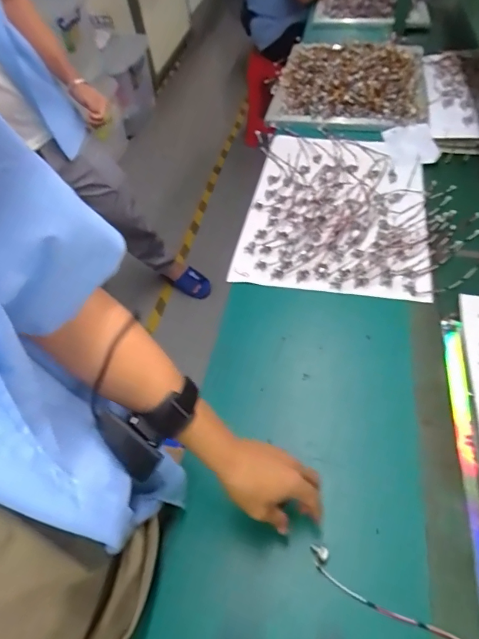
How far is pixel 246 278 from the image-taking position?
2.468 ft

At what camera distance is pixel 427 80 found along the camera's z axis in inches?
38.67

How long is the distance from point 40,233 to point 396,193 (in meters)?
0.743

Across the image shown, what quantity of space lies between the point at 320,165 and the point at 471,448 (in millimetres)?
654

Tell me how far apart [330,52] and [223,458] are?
1.110 metres

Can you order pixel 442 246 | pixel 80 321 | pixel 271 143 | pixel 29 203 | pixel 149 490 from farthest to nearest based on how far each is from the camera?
pixel 271 143 → pixel 442 246 → pixel 149 490 → pixel 80 321 → pixel 29 203

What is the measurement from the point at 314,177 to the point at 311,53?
490mm

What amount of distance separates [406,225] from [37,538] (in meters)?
0.724

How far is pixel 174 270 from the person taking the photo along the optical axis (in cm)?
165.3

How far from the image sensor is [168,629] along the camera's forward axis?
623 mm

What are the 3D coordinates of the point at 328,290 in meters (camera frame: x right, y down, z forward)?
(0.155, -0.051, 0.720)

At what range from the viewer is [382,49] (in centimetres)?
104.4

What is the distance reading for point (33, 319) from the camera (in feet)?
1.034

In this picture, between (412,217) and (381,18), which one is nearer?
(412,217)

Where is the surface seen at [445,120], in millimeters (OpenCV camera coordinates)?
(466, -450, 890)

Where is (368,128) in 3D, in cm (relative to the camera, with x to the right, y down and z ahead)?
(31.3, -46.4, 97.2)

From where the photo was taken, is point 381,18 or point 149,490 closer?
point 149,490

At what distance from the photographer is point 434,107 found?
914mm

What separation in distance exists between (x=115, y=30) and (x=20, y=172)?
8.280 feet

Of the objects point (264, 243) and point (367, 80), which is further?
point (367, 80)

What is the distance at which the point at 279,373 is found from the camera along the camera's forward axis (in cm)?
64.6

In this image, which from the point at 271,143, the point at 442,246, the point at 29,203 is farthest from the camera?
the point at 271,143

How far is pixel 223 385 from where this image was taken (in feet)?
2.119
